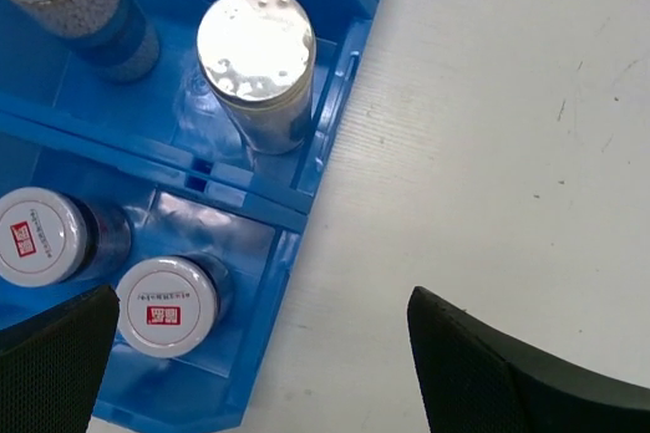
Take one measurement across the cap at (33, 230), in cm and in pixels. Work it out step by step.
Actual size ≈ 6.0 cm
Edge pixels: (25, 189), (44, 285)
Size in pixels = √((44 - 25)² + (285 - 189)²) = 98 px
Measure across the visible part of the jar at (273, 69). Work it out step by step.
Actual size ≈ 5.4 cm
Edge pixels: (202, 69), (313, 69)
Size in pixels = 313 - 202 = 111 px
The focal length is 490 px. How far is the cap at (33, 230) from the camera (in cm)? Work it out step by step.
Distance from the camera = focal length · actual size / size in pixels = 490 · 6.0 / 98 = 30.0 cm
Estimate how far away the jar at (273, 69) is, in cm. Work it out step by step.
Distance from the camera = focal length · actual size / size in pixels = 490 · 5.4 / 111 = 23.8 cm
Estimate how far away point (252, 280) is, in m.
0.38
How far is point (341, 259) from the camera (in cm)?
38.4
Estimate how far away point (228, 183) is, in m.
0.28
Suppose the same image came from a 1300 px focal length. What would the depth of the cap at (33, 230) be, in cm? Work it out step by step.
Distance from the camera = focal length · actual size / size in pixels = 1300 · 6.0 / 98 = 79.6 cm
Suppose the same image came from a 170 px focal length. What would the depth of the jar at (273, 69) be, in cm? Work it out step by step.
Distance from the camera = focal length · actual size / size in pixels = 170 · 5.4 / 111 = 8.3 cm
